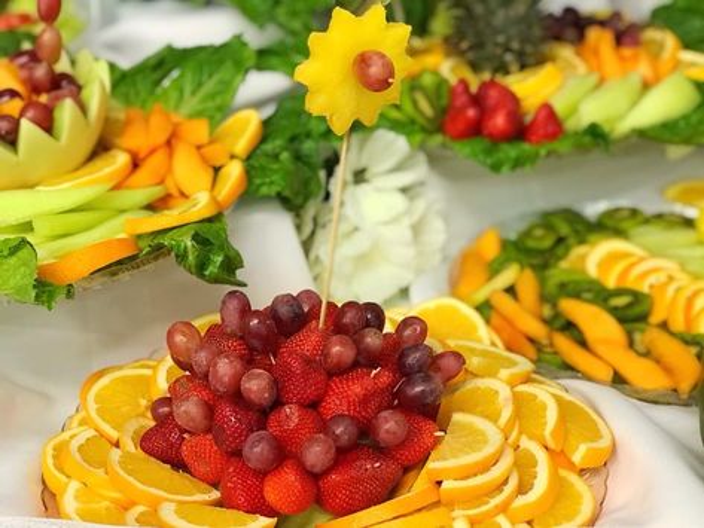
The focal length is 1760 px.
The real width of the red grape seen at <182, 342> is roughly 1.7 cm.
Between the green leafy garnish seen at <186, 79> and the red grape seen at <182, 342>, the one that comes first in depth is the red grape.
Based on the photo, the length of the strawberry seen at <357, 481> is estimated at 4.4 cm.
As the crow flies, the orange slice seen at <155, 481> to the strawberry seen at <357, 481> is 10.5 cm.
